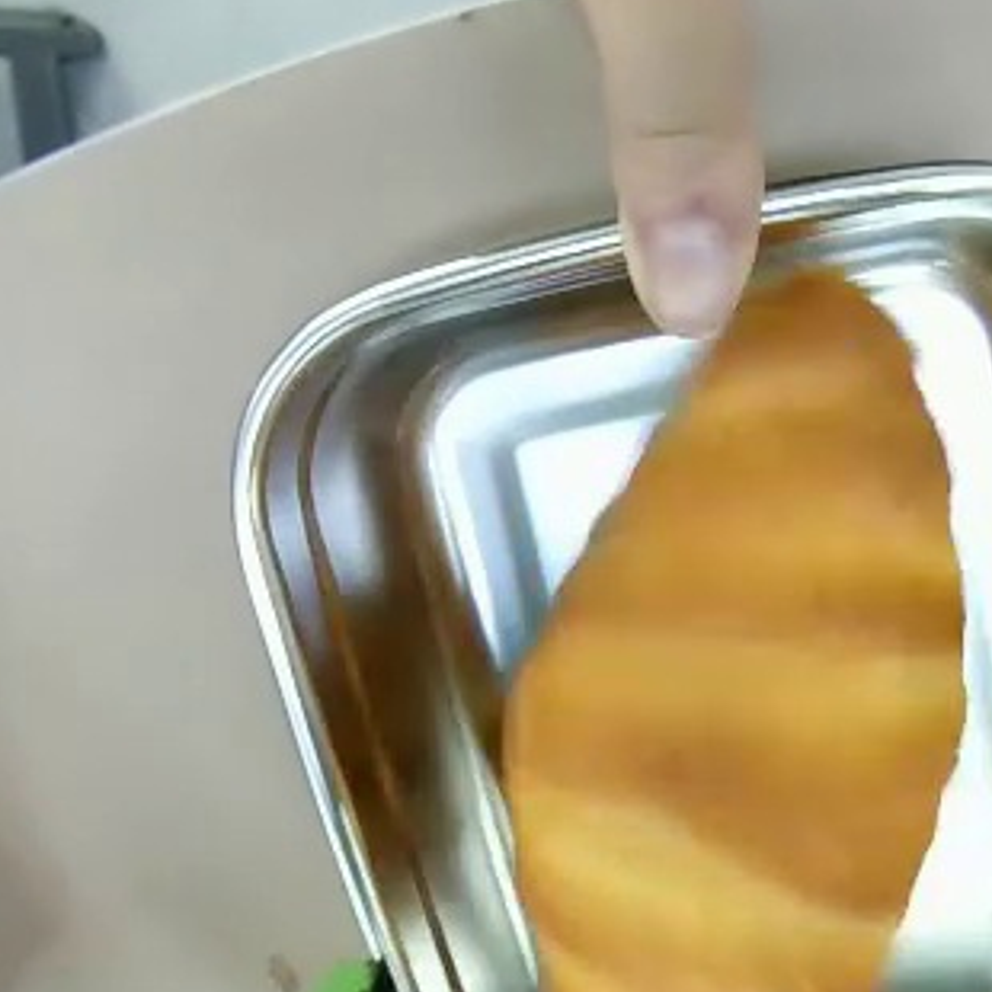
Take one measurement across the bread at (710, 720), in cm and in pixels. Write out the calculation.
Real span ≈ 6.4 cm
Edge pixels: (531, 653), (936, 805)
Span in pixels = √((936 - 531)² + (805 - 653)²) = 433 px
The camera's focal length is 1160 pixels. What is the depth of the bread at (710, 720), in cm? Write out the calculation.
Depth = focal length · real span / span in pixels = 1160 · 6.4 / 433 = 17.1 cm
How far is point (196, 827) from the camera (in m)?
0.23
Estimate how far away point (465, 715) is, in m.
0.20
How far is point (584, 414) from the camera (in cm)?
19.0
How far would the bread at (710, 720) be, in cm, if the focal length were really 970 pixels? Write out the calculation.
Depth = focal length · real span / span in pixels = 970 · 6.4 / 433 = 14.3 cm
